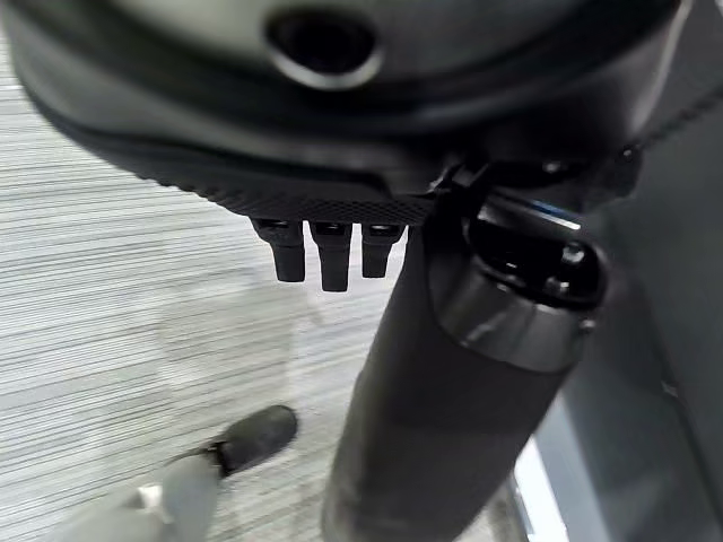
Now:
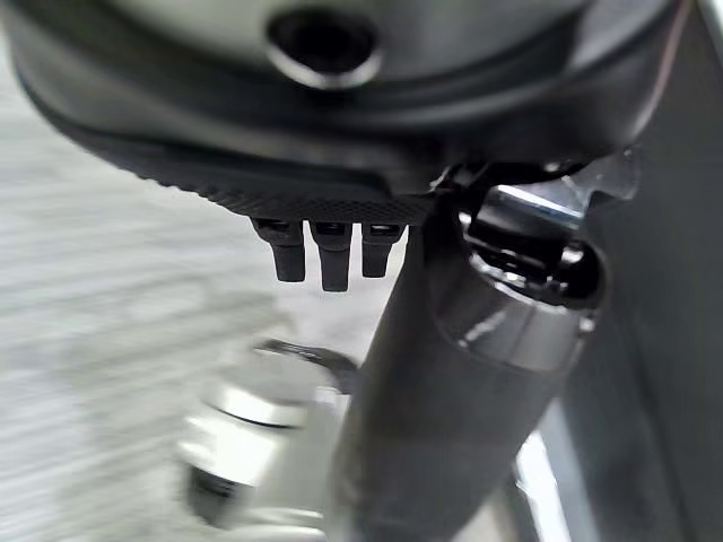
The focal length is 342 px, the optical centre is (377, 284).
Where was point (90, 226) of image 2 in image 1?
[117, 483]
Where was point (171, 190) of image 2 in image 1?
[201, 422]
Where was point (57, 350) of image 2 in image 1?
out of view
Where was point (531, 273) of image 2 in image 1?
on the gripper
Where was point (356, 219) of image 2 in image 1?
on the gripper
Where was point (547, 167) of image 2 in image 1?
on the gripper
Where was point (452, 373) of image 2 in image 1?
on the gripper
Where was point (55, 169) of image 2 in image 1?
[82, 423]
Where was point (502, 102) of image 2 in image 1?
on the gripper
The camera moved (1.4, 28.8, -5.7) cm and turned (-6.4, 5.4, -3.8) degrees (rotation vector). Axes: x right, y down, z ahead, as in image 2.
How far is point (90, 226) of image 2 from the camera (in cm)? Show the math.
Same point in image 1: (117, 483)
Lens distortion: small
Corrected for the turn = (117, 483) rotated by (6.4, -5.4, 3.8) degrees = (67, 430)
Parallax in y = 430 − 226 = 204 px
Pixels from centre = 430 − 284 = 146 px
Depth = (focal length × move down − pixels from centre × move ahead) ÷ parallax = (342 × 28.8 − 146 × (-5.7)) ÷ 204 = (9849.6 − (-832.2)) ÷ 204 = 10681.8 ÷ 204 = 52.4 cm
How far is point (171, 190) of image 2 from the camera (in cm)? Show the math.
Same point in image 1: (201, 422)
Lens distortion: small
Corrected for the turn = (201, 422) rotated by (6.4, -5.4, 3.8) degrees = (158, 373)
Parallax in y = 373 − 190 = 183 px
Pixels from centre = 373 − 284 = 89 px
Depth = (focal length × move down − pixels from centre × move ahead) ÷ parallax = (342 × 28.8 − 89 × (-5.7)) ÷ 183 = (9849.6 − (-507.3)) ÷ 183 = 10356.9 ÷ 183 = 56.6 cm
